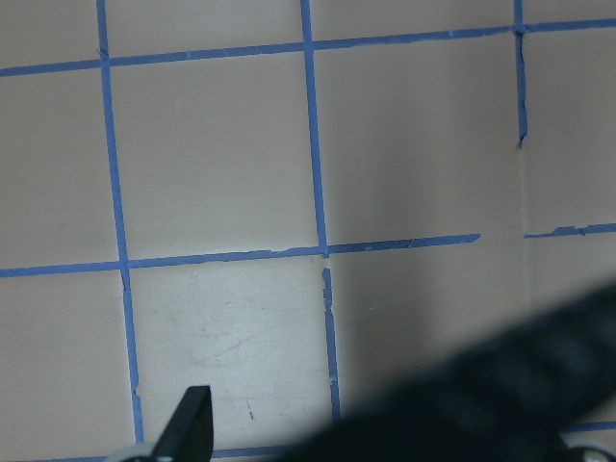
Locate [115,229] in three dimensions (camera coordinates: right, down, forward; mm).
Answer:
(-235, -1, 530)

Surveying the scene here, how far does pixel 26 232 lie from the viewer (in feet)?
1.74

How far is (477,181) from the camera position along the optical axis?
52.5cm

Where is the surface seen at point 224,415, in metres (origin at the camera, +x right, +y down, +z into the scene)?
(-0.106, 0.224, 0.539)

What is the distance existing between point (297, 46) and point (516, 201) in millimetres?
315

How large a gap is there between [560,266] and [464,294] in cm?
11.9

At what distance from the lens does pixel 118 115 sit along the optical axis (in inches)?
20.65

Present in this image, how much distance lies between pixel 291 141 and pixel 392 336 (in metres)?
0.26

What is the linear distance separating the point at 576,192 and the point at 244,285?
0.41 m

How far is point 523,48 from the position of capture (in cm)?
51.7

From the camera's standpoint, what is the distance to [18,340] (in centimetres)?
53.7

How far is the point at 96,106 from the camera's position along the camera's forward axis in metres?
0.52

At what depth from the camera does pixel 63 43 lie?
521 mm

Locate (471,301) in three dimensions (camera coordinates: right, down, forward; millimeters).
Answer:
(189, 85, 531)

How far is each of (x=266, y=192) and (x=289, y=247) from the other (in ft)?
0.23

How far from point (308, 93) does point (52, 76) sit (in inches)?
11.91

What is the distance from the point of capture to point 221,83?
20.55 inches

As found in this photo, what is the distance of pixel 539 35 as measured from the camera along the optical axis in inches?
20.33
